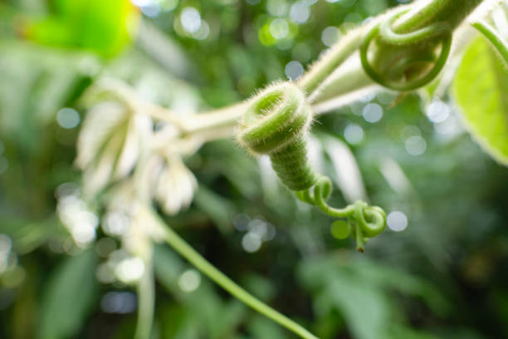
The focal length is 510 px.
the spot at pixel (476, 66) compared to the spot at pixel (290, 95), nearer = spot at pixel (290, 95)
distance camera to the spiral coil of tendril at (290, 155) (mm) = 125
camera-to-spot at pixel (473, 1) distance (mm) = 118
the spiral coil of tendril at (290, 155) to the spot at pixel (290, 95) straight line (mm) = 15
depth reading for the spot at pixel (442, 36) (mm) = 127
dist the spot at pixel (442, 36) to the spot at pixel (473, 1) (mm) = 11
